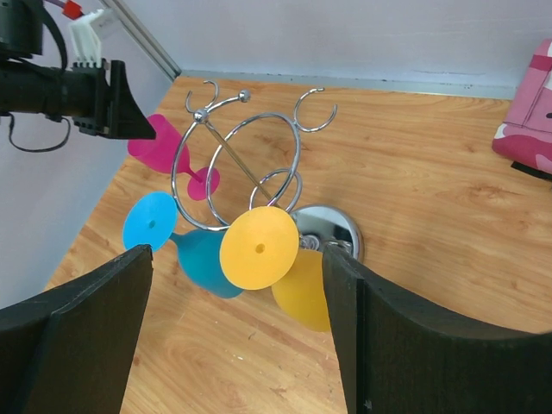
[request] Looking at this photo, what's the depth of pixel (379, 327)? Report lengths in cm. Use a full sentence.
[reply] Pixel (379, 327) appears at a camera distance of 8.5 cm.
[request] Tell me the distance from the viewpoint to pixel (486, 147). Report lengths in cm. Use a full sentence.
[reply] Along the camera's viewing axis, pixel (486, 147) is 52.6 cm out.
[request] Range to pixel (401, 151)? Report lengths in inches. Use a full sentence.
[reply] Measured from the camera, pixel (401, 151) is 22.7 in away.
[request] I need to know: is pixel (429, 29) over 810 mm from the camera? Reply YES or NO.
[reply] NO
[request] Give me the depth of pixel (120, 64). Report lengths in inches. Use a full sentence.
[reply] In this image, the depth of pixel (120, 64) is roughly 17.9 in.
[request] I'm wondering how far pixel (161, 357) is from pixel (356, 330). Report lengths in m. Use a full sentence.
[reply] Pixel (356, 330) and pixel (161, 357) are 0.566 m apart.
